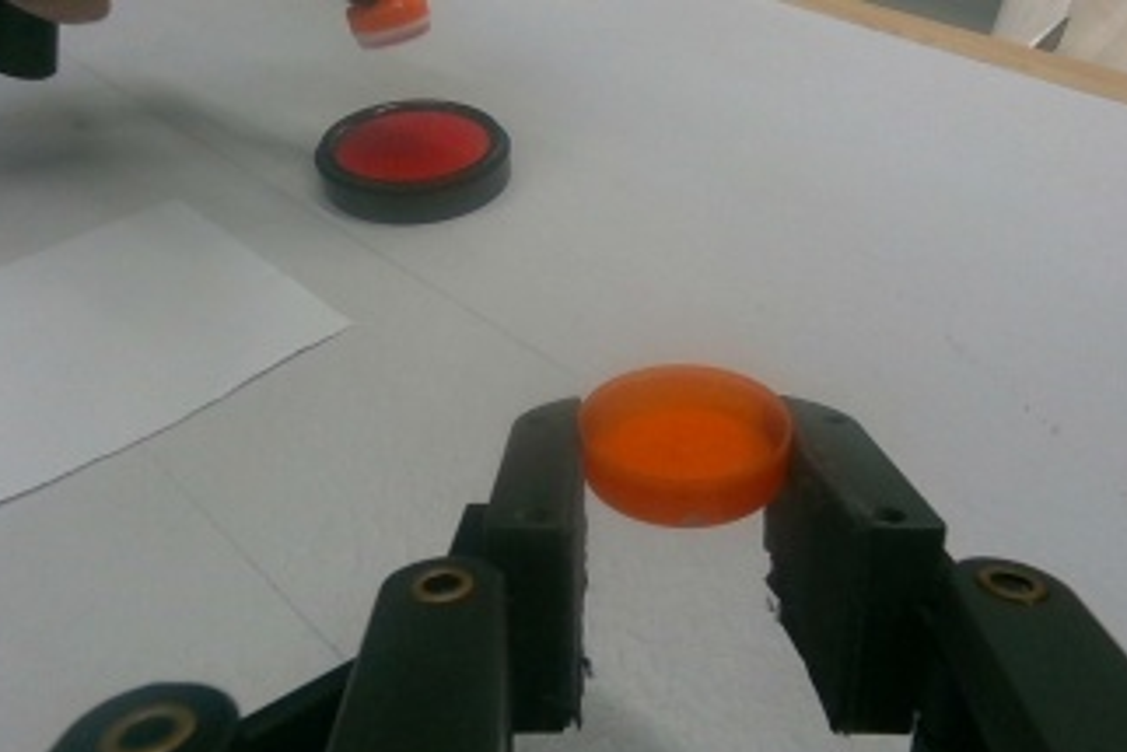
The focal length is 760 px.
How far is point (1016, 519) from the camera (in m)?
0.180
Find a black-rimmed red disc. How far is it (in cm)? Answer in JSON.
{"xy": [414, 155], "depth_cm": 26.9}
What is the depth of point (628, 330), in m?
0.224
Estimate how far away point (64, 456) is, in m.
0.186
